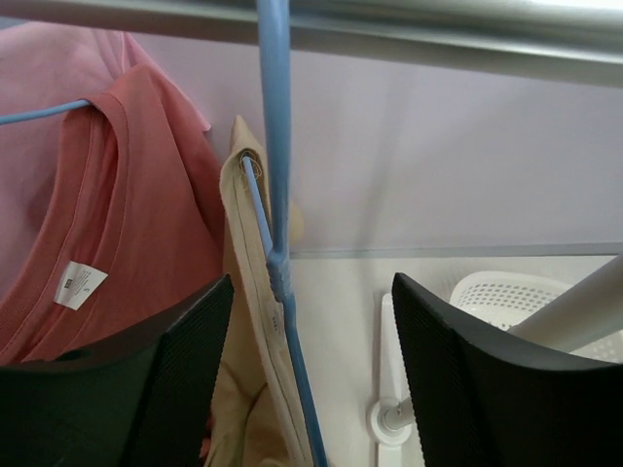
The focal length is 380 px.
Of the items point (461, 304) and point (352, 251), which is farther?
point (352, 251)

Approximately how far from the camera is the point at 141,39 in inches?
12.54

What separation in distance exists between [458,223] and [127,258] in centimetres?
48.9

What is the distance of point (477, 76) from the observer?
37.1cm

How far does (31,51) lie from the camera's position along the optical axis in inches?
8.59

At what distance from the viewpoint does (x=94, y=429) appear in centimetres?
6.1

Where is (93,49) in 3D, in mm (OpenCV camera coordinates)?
(-151, -128, 257)

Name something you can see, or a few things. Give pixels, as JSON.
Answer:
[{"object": "blue hanger", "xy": [275, 146]}, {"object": "t-shirt", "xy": [249, 297]}]

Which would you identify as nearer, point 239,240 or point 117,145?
point 239,240

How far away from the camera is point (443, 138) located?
440 millimetres

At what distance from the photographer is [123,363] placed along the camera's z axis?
0.219ft

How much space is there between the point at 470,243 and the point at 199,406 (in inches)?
24.66

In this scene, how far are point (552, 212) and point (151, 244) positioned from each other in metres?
0.577

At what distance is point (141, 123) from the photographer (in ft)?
0.882

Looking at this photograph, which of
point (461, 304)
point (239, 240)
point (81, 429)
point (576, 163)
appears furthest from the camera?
point (461, 304)

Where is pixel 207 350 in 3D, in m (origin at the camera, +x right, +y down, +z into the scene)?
(-0.032, 0.035, 0.115)

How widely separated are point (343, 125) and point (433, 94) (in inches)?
3.84

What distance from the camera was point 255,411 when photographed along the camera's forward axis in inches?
17.16
